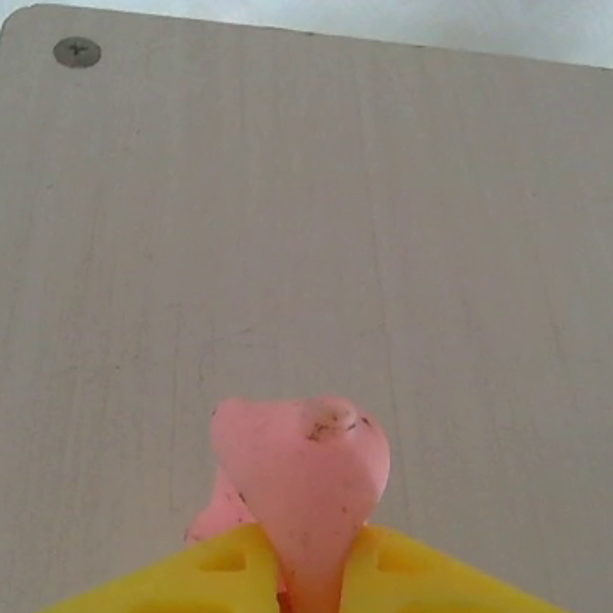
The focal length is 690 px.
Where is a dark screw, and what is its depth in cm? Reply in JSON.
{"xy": [76, 51], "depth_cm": 18.2}
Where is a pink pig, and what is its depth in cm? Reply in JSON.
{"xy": [301, 461], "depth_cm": 8.9}
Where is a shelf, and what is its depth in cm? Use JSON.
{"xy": [538, 285], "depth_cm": 16.9}
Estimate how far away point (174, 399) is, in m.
0.14
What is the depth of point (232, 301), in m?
0.15
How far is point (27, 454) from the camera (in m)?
0.13
